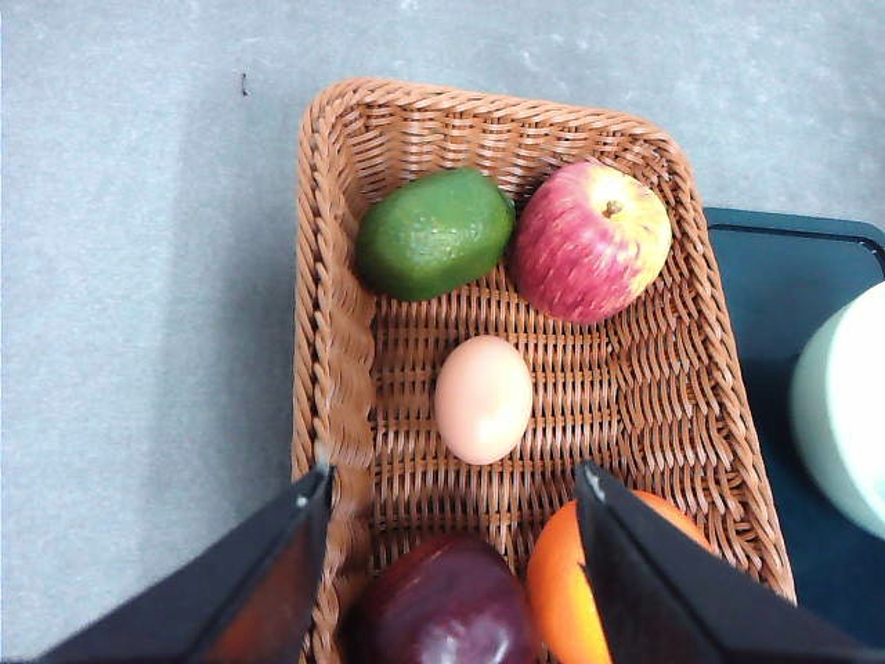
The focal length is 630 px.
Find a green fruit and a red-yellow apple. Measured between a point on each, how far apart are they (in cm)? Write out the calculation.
Green fruit: at (437, 234), depth: about 27.4 cm
Red-yellow apple: at (595, 234), depth: about 27.5 cm
Difference across the image: about 6.9 cm
Depth difference = 27.5 - 27.4 = 0.1 cm
Distance = sqrt(difference across the image^2 + depth difference^2) = sqrt(6.9^2 + 0.1^2) = 6.9 cm
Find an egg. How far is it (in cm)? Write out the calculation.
Position in the image: (484, 383)
Edges: (483, 336), (483, 464)
Apparent size = 464 - 336 = 128 px
Real size: about 5.7 cm
Distance from the camera = focal length * real size / apparent size = 630 * 5.7 / 128 = 28.1 cm
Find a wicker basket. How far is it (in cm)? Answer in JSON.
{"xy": [640, 394], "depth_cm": 31.9}
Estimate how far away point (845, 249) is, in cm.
42.4
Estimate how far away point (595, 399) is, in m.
0.33
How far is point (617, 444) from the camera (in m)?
0.32
